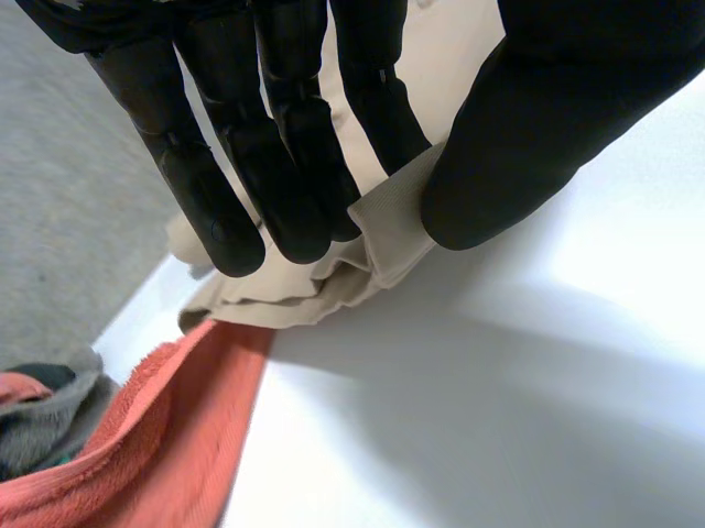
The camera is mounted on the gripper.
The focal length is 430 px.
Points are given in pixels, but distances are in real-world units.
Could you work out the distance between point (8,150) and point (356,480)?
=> 59.2 centimetres
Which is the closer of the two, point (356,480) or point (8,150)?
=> point (356,480)
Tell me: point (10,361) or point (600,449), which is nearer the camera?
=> point (600,449)
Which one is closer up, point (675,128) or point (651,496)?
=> point (651,496)
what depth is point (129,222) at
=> 60.4 centimetres
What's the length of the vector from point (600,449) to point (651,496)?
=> 1.8 centimetres
